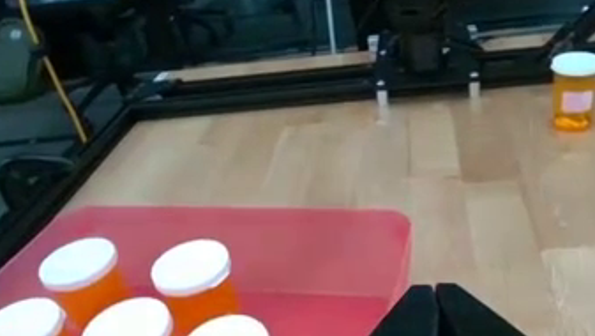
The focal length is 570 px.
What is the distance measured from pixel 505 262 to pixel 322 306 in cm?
13.6

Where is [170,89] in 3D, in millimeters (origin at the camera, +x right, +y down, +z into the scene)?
(-157, -98, 763)

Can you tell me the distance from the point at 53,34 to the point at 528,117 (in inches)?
79.91

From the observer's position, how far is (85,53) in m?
2.828

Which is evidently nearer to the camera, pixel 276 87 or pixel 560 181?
pixel 560 181

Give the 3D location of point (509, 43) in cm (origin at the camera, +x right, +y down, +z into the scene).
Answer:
(27.2, -15.9, 71.4)

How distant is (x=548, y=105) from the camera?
1.926 feet

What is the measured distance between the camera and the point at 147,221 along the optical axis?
42.0 cm

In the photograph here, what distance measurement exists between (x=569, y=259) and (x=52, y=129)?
2729mm

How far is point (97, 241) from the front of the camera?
15.43 inches

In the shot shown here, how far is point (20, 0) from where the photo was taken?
1.786 m

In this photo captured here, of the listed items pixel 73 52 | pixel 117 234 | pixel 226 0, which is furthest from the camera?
pixel 226 0

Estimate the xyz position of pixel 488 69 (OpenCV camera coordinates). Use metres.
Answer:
(0.222, -0.114, 0.649)

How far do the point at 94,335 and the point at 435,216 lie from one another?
0.268 metres

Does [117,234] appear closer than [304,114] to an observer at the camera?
Yes

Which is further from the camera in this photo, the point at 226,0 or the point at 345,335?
the point at 226,0

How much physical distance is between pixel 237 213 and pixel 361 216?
0.283 ft

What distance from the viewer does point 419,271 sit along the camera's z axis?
0.405 meters

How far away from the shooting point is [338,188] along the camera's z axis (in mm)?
526

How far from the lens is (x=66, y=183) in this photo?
0.596 metres

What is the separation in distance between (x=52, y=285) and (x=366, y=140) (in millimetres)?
335

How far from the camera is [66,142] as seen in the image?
259.5cm

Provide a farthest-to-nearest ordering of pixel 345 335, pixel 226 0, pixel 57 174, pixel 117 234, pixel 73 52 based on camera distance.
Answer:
1. pixel 226 0
2. pixel 73 52
3. pixel 57 174
4. pixel 117 234
5. pixel 345 335
